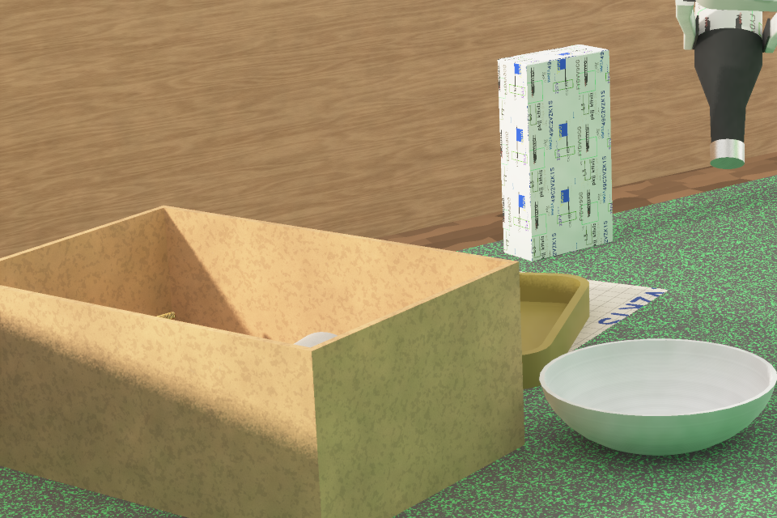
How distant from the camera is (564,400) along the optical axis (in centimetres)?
130.1

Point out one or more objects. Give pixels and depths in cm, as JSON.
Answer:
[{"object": "box", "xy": [555, 151], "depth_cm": 173.6}]

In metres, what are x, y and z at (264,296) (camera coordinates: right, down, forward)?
(-0.084, 0.025, 1.447)

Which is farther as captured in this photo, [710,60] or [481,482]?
[710,60]

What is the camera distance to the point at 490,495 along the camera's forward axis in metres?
1.268

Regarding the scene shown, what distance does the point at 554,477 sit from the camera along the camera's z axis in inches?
50.79

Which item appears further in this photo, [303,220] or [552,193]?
[303,220]

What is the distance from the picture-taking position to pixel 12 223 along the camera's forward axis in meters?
4.406

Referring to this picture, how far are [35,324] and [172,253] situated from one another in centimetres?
20.8

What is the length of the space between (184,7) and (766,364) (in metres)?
3.299

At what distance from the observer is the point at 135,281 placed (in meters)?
1.473

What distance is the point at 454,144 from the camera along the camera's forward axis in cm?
498.0

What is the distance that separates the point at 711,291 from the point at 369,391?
508 millimetres

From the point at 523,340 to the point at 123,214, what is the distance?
307.9cm

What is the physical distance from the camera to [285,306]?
4.716 feet

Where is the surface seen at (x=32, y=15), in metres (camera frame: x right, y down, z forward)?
(-0.722, -0.494, 4.336)

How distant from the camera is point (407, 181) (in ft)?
16.169

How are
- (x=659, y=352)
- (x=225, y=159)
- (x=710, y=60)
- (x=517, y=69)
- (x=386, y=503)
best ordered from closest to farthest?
(x=386, y=503), (x=659, y=352), (x=517, y=69), (x=710, y=60), (x=225, y=159)
